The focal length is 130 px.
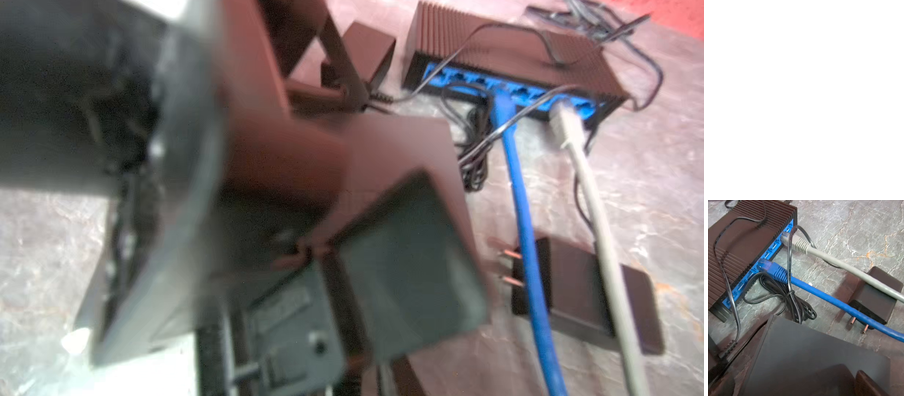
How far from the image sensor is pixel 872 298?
0.435 feet

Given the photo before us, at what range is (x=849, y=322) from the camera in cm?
14.6

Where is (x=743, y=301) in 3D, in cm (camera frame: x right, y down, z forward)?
(-6.7, 0.3, 13.5)

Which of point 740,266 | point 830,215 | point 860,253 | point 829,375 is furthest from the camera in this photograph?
point 830,215

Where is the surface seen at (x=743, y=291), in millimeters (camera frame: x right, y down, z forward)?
(-61, -6, 125)

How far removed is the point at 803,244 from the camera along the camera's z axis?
149 mm

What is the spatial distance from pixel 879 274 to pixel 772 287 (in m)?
0.11

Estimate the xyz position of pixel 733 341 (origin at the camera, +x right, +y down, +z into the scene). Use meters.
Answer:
(-0.061, 0.035, 0.106)

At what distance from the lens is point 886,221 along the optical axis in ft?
0.75

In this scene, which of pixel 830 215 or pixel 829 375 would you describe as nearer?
pixel 829 375

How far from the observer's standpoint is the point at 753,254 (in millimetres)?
126

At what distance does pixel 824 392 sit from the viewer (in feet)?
0.30

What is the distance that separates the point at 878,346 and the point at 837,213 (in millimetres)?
188

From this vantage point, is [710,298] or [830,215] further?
[830,215]

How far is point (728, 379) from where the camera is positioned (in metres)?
0.08

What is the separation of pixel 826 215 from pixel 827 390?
216 millimetres

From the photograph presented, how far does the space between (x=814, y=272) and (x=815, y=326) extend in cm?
6.3

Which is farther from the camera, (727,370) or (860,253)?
(860,253)

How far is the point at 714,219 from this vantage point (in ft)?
0.58

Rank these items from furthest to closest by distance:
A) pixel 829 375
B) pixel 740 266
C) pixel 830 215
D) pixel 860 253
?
pixel 830 215 > pixel 860 253 > pixel 740 266 > pixel 829 375

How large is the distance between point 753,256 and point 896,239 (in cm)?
20.8

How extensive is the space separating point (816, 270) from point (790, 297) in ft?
0.19

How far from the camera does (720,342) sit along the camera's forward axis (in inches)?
4.57
